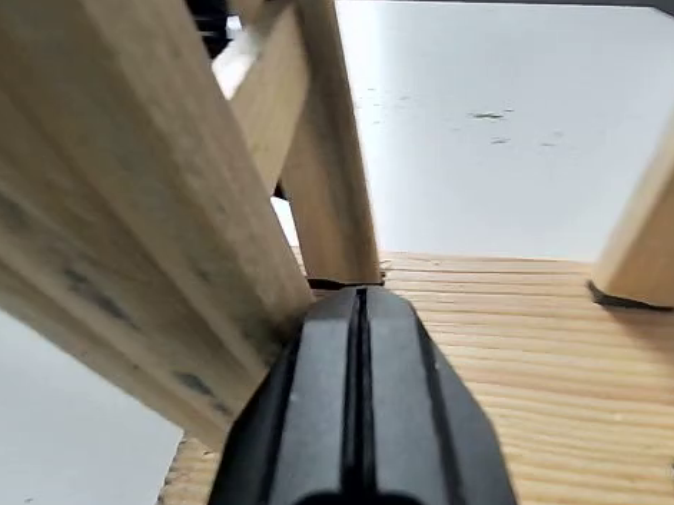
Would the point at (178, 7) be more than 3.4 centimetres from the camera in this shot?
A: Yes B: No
A
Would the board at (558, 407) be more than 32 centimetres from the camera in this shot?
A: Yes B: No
B
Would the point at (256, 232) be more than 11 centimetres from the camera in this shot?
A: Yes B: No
B
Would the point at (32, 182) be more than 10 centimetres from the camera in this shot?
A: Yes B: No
B
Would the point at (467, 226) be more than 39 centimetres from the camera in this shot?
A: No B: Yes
A
